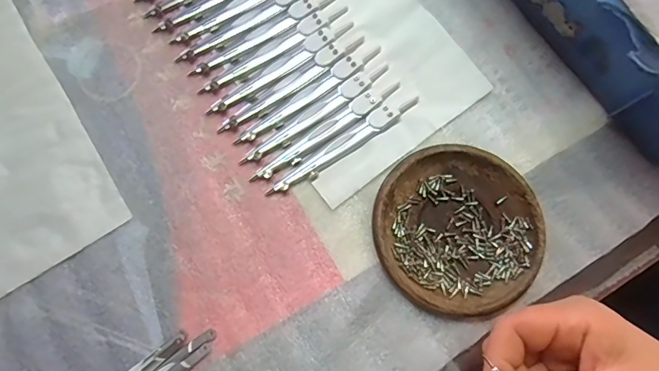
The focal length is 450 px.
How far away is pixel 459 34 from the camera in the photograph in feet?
1.129

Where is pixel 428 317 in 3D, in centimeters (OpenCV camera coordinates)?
(6.7, 8.9, 30.0)

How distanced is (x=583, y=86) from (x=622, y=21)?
73 millimetres

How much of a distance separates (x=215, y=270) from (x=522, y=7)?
307mm

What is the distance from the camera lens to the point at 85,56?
1.147 feet

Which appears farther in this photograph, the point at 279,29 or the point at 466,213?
the point at 279,29

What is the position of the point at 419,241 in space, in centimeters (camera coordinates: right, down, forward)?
(6.2, 3.9, 30.7)

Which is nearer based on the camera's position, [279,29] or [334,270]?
[334,270]

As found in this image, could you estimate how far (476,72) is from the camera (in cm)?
33.7

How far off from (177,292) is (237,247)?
0.051m

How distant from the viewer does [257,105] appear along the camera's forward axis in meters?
0.338

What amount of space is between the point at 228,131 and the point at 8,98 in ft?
0.553

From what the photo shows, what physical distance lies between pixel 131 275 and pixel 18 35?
207 mm

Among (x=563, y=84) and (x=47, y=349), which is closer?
(x=47, y=349)

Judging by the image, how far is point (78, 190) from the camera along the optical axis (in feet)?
1.062

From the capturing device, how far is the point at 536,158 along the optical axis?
1.066ft

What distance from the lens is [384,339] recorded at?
29.4 cm

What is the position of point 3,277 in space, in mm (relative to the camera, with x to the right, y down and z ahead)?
(-231, 65, 315)

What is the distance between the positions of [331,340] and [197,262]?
0.360ft

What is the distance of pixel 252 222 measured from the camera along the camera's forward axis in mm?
323

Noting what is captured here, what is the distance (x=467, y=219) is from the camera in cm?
31.2
